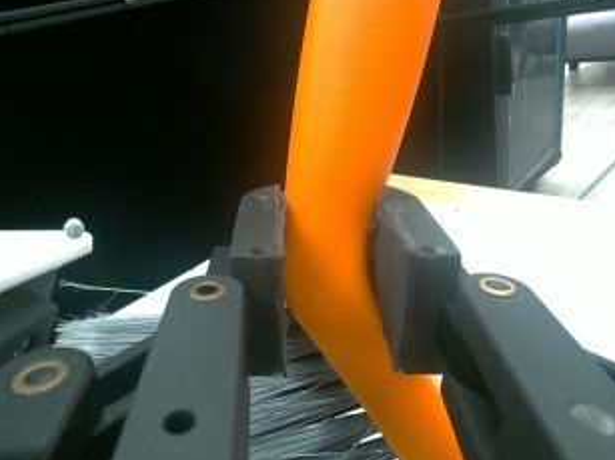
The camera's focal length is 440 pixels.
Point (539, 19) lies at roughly 1.103 m from the camera.
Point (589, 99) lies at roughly 2.837 m from the camera.
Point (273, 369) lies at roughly 0.085 m from the camera.
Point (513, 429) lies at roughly 0.055 m from the camera.
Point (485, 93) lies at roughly 1.427 m from the camera.
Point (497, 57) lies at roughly 1.389 m from the camera.
